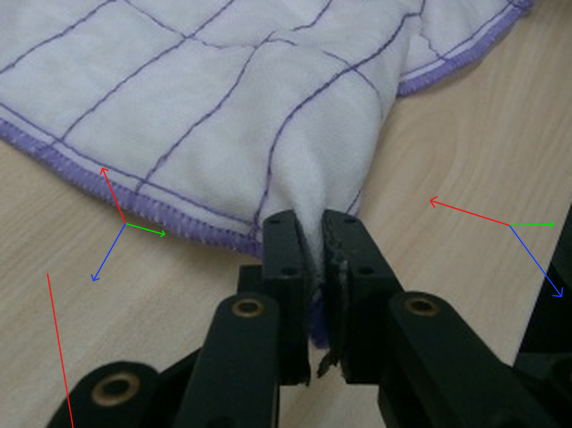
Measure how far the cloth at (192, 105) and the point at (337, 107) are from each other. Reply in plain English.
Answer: I'd say 2.3 inches.
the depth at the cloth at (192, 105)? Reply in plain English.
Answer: That's 6.3 inches.
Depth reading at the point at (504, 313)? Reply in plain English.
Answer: About 5.6 inches from the camera.
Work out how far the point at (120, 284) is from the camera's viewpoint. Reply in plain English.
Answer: I'd say 5.0 inches.
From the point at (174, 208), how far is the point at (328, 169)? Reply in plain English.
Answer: Straight line: 2.0 inches.
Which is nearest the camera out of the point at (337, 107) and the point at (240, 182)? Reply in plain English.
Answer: It looks like the point at (240, 182) is nearer.
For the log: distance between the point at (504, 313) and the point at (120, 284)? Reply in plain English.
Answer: My estimate is 5.2 inches.
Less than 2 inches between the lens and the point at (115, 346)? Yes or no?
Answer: No.
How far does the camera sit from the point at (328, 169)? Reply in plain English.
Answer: Roughly 4.9 inches from the viewpoint.
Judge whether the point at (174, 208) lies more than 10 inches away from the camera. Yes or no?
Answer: No.
